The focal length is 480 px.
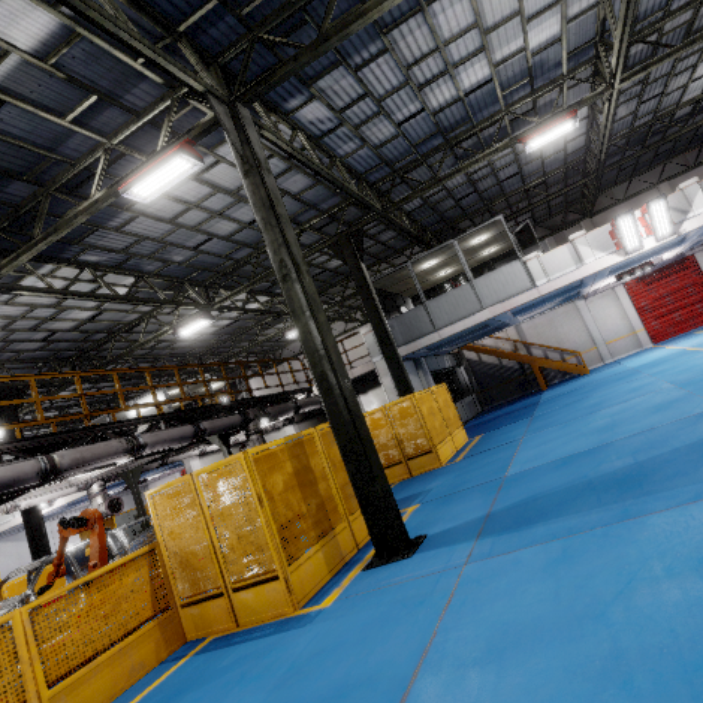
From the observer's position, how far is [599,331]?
1030 inches

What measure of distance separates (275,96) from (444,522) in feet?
30.3

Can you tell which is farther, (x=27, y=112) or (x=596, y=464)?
(x=27, y=112)

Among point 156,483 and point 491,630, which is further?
point 156,483

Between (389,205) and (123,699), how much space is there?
13331 mm

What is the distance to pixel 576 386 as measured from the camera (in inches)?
806

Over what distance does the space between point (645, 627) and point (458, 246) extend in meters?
15.9

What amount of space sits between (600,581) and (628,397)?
992cm

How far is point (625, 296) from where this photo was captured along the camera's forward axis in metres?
25.4

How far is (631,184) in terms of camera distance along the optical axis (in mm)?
25242

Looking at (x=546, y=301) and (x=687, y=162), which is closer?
(x=546, y=301)

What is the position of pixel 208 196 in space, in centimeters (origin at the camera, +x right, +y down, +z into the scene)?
(-380, -425, 1307)

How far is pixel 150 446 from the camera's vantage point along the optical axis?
12044 mm

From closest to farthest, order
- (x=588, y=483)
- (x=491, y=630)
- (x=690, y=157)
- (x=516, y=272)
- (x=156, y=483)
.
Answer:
(x=491, y=630)
(x=588, y=483)
(x=516, y=272)
(x=690, y=157)
(x=156, y=483)

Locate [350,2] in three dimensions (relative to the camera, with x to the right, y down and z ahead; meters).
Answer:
(0.01, -6.48, 8.45)

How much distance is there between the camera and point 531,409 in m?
19.0

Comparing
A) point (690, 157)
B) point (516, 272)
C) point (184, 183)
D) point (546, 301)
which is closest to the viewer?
point (184, 183)

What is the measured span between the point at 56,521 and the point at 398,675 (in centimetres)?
3696

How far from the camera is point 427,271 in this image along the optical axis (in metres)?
21.0

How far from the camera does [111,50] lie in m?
7.91

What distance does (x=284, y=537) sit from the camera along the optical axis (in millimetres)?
7168

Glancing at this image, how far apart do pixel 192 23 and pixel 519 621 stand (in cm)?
960

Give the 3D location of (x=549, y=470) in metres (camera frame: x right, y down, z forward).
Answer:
(3.57, 2.09, 8.43)
